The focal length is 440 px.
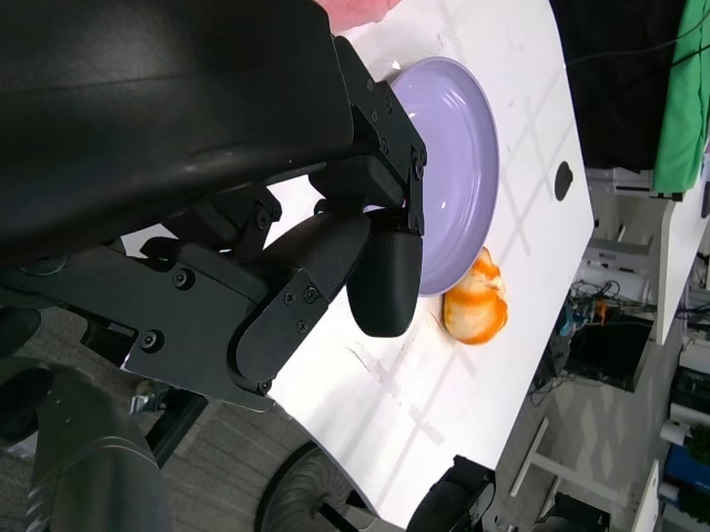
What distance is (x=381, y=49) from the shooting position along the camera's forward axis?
1.147 feet

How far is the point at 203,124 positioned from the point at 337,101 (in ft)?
0.107

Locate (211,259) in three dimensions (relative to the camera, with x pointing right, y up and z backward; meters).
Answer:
(-0.031, 0.001, -0.091)

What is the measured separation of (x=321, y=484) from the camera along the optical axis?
149.2cm

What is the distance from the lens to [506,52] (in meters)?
0.500

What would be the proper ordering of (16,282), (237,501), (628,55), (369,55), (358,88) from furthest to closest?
(237,501) → (628,55) → (369,55) → (358,88) → (16,282)

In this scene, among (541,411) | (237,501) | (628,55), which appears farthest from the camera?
(541,411)

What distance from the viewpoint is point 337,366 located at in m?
0.373

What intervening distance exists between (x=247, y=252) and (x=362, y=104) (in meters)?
0.051

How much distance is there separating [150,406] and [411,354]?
2.455 feet

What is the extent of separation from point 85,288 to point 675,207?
131.4 cm

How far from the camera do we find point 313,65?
0.084 m

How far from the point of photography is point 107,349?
3.13 inches

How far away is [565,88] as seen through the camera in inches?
25.28

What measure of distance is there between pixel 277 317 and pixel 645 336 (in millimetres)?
3286

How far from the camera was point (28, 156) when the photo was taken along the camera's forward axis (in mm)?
52

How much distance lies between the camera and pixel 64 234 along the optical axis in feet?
0.191

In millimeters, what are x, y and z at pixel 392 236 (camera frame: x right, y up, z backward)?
(10, 9, -137)

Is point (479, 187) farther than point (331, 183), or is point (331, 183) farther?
point (479, 187)

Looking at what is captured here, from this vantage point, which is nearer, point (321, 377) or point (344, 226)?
point (344, 226)

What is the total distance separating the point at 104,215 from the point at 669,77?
1018 mm

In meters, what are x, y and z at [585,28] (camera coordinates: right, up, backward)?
(0.414, 0.440, -0.804)

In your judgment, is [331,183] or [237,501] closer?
[331,183]
